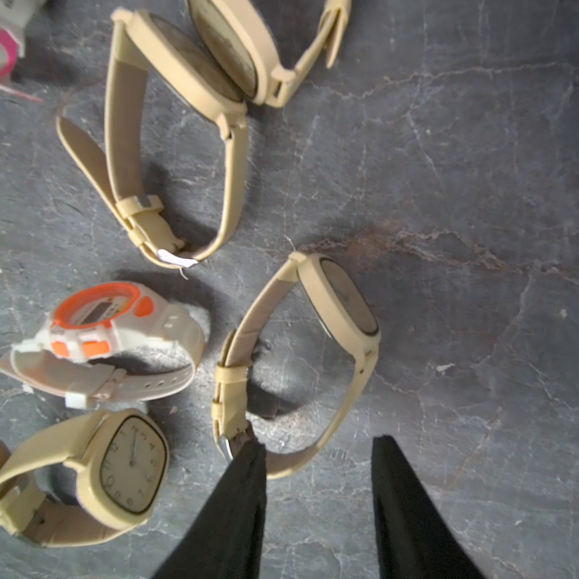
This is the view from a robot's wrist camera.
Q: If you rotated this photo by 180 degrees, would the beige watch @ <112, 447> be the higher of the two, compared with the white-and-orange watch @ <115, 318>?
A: yes
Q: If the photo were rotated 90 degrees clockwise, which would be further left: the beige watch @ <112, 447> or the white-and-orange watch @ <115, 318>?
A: the beige watch
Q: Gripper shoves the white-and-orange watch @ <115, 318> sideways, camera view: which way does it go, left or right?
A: left
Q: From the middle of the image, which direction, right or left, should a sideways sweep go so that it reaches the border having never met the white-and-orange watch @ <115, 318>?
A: right
